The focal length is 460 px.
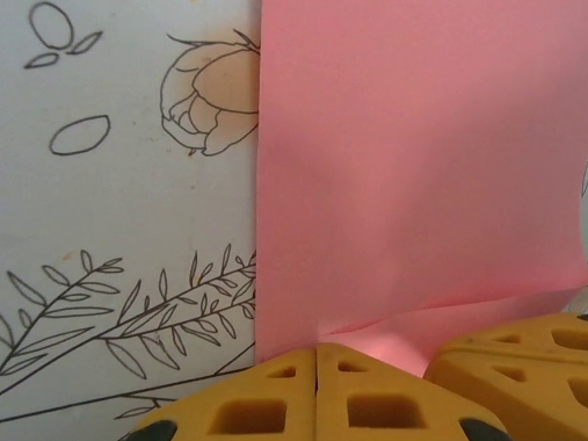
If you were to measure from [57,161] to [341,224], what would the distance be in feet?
0.160

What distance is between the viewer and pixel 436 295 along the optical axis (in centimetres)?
10.7

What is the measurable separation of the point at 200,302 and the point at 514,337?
0.064 metres

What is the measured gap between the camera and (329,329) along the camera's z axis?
0.310 feet

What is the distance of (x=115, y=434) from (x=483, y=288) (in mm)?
88

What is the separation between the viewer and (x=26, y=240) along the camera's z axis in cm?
6.3

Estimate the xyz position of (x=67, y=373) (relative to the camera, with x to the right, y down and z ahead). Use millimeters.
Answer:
(-35, 23, 72)

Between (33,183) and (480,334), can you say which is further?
(480,334)

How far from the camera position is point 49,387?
0.234ft

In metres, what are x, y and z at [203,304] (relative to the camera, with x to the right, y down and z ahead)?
(-0.015, 0.014, 0.079)

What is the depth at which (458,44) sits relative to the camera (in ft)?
0.284

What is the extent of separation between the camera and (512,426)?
2.86 inches

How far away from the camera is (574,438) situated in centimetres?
6.4

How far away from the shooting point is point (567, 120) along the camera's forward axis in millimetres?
111

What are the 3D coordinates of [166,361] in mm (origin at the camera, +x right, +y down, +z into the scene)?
(-22, 24, 80)

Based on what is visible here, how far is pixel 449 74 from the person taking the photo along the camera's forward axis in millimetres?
88

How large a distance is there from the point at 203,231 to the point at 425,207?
1.87 inches

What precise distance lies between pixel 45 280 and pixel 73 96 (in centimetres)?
2.6

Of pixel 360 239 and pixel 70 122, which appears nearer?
pixel 70 122

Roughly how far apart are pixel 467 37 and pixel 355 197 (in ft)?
0.128
